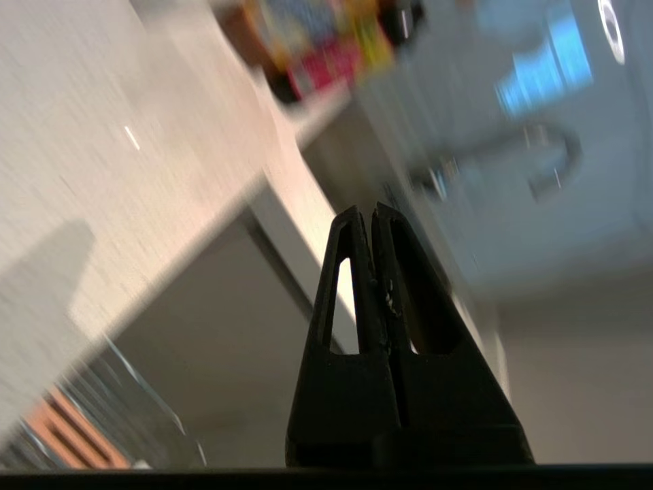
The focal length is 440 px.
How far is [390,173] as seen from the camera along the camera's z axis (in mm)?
954

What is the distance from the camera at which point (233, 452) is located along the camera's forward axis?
0.802 m

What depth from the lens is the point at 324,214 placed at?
0.556 metres

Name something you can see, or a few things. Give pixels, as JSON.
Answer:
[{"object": "worktop", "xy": [24, 171]}]

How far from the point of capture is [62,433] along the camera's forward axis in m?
0.455

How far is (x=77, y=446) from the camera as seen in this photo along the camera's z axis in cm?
46.9
